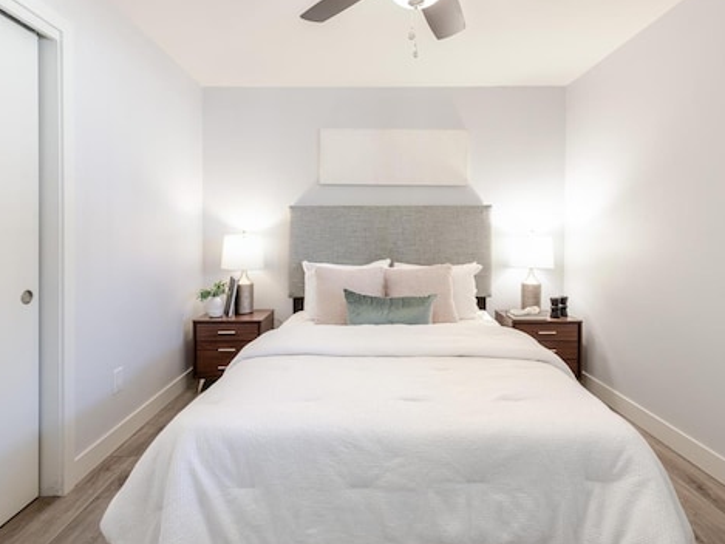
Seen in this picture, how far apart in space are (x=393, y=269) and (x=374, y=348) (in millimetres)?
1089

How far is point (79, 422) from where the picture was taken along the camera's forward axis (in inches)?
88.1

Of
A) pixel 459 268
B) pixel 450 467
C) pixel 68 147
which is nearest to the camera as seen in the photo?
pixel 450 467

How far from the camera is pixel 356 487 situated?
53.4 inches

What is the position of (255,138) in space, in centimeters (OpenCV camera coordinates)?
(-90, -114, 373)

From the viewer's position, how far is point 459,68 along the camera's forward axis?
323 centimetres

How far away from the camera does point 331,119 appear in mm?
3689

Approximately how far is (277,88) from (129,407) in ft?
8.66

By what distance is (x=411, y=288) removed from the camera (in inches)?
118

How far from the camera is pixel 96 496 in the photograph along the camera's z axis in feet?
6.89

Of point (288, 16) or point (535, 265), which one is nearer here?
point (288, 16)

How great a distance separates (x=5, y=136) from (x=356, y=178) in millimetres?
2332

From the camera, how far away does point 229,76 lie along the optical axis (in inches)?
137

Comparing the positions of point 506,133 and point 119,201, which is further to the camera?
point 506,133

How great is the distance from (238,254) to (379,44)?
1847 millimetres

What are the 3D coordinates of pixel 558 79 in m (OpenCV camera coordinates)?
(1.60, -1.57, 3.46)

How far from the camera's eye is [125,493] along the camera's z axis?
146cm

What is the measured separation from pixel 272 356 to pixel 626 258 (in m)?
2.39

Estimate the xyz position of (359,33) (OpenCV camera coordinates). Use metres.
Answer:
(-0.02, -1.50, 2.71)

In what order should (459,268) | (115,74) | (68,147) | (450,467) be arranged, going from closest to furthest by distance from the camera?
(450,467)
(68,147)
(115,74)
(459,268)

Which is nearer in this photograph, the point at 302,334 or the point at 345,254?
the point at 302,334

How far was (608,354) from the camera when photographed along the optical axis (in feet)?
10.4

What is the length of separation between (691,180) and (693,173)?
0.03 metres
